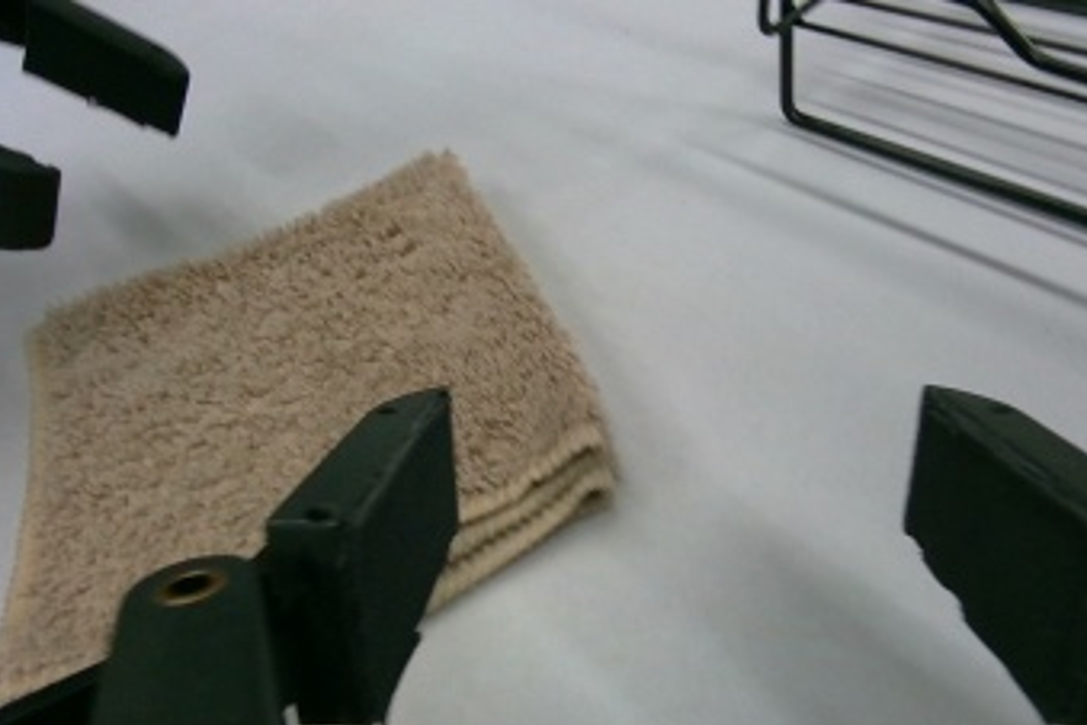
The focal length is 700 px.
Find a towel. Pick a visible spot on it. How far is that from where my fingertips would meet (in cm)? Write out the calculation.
Where the fingertips would meet: at (676, 425), depth: about 11.2 cm
Towel: at (296, 386), depth: about 16.5 cm
Forward = object depth - fingertip depth = 16.5 - 11.2 = 5.3 cm
Right of the fingertips: about -8.6 cm
Down from the fingertips: about -0.6 cm
Total distance = sqrt(forward^2 + right^2 + down^2) = sqrt(5.3^2 + (-8.6)^2 + (-0.6)^2) = 10.1 cm
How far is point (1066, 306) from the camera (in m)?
0.166
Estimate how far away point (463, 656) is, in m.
0.137
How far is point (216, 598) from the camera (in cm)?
6.2
